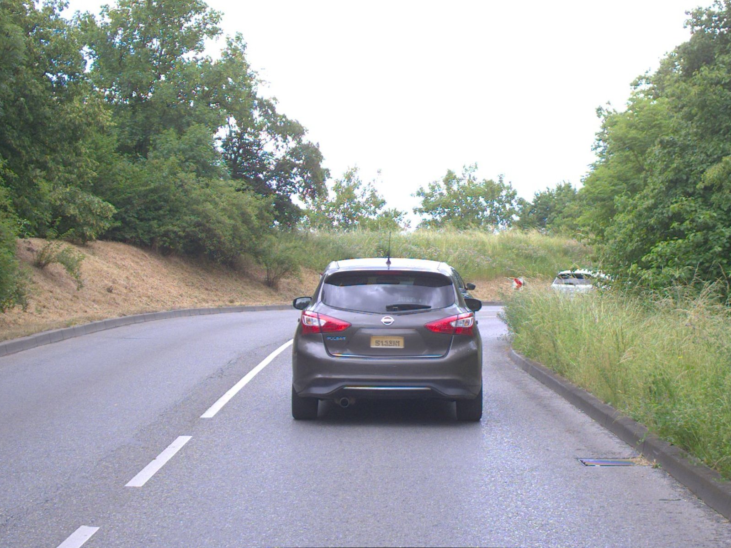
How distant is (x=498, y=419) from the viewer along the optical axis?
14916 millimetres

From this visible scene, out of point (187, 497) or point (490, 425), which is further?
point (490, 425)

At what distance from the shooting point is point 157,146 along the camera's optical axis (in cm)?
5522

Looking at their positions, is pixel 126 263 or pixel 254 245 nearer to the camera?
pixel 126 263

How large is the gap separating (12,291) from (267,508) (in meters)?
17.5

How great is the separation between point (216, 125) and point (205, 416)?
36713 mm

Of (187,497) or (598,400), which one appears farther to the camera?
(598,400)

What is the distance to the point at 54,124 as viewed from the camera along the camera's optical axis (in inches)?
1452

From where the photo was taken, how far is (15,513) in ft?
30.3

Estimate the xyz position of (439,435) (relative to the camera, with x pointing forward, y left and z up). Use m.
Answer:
(13.57, -0.64, -1.39)

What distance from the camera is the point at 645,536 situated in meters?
8.76

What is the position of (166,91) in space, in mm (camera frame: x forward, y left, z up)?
(55929, 7114, 6462)

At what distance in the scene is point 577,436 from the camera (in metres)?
13.6

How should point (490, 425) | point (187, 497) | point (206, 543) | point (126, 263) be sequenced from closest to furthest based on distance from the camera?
1. point (206, 543)
2. point (187, 497)
3. point (490, 425)
4. point (126, 263)

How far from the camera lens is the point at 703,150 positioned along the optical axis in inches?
925

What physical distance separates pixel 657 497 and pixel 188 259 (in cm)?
3896

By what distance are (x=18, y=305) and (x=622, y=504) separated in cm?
1928

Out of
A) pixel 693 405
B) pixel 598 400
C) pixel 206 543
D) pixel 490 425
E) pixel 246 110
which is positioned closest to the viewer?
pixel 206 543

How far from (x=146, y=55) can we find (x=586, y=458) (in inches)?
1709

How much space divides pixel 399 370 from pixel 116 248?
31647mm

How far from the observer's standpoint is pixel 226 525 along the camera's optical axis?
354 inches

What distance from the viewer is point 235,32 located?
2251 inches

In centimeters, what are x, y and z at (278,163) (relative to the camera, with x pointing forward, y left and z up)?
(6086, 340, 428)
